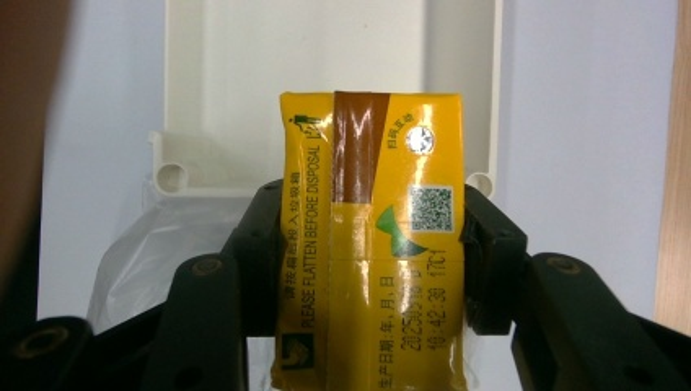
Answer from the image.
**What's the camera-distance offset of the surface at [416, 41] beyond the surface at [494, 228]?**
approximately 20.2cm

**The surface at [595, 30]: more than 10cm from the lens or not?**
yes

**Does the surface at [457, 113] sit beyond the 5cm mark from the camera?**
yes

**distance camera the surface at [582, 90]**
approximately 28.9cm

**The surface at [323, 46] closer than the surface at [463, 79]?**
no

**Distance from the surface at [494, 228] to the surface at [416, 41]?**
approximately 24.0cm

